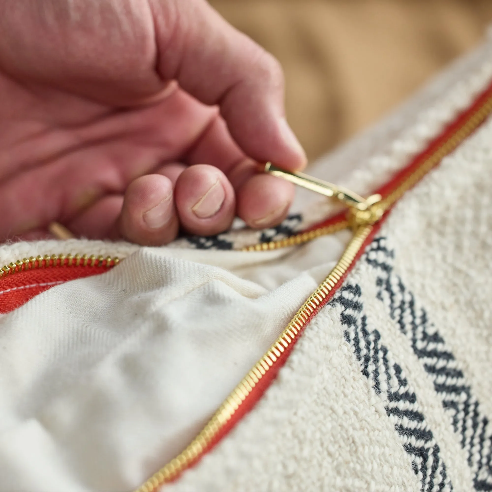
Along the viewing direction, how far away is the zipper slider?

Roughly 0.228 m

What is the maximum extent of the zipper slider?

Roughly 0.038 m

